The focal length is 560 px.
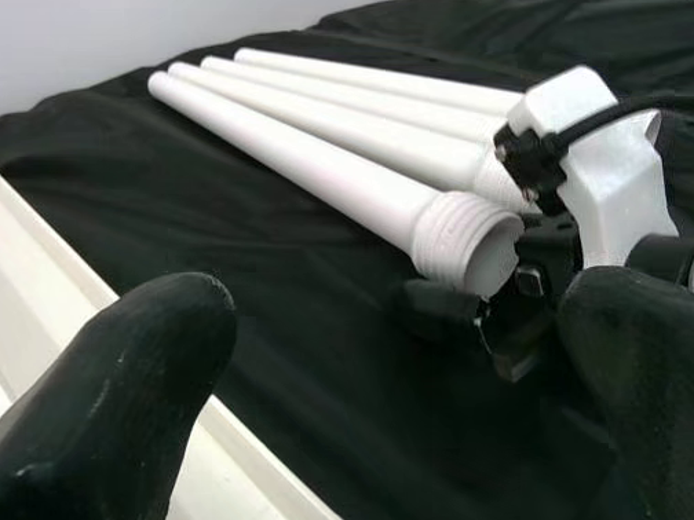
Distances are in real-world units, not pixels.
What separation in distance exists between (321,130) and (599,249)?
244 mm

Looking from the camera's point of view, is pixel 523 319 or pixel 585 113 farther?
pixel 523 319

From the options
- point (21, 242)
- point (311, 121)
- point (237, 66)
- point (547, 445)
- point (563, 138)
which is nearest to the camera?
point (563, 138)

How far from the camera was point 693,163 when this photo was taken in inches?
14.77

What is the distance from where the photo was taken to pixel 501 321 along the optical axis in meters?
0.22

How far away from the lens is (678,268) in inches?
6.56

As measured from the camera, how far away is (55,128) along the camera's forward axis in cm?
44.3

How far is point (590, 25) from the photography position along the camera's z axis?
0.57 meters

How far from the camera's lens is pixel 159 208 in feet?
1.15

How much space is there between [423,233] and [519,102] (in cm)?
8.9

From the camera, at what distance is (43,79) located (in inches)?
20.00

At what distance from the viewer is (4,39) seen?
1.552ft

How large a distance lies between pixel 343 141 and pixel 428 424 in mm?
212

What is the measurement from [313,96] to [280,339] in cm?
24.3

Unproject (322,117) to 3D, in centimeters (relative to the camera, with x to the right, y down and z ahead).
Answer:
(-1.6, -9.9, 39.0)

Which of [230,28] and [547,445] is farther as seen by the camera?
[230,28]

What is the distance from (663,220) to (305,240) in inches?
7.10

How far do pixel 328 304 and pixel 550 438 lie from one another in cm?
11.4

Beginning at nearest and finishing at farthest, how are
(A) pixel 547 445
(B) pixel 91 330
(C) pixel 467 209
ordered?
(B) pixel 91 330 → (A) pixel 547 445 → (C) pixel 467 209

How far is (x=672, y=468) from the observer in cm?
7.1

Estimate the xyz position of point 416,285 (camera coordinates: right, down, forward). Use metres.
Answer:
(0.031, 0.011, 0.253)

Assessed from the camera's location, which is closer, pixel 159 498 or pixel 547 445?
pixel 159 498

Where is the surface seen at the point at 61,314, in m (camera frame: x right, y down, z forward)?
(-0.130, 0.025, 0.258)
